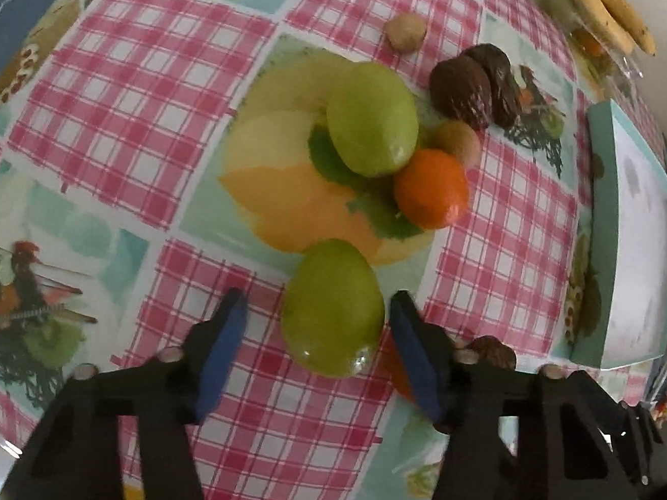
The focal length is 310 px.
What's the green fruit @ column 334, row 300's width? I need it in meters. Approximately 0.038 m.
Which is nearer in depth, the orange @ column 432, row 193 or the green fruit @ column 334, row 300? The green fruit.
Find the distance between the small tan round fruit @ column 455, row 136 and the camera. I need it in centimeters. Approximately 13.8 cm.
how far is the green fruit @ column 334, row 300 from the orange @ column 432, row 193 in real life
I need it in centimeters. Approximately 6.0 cm.
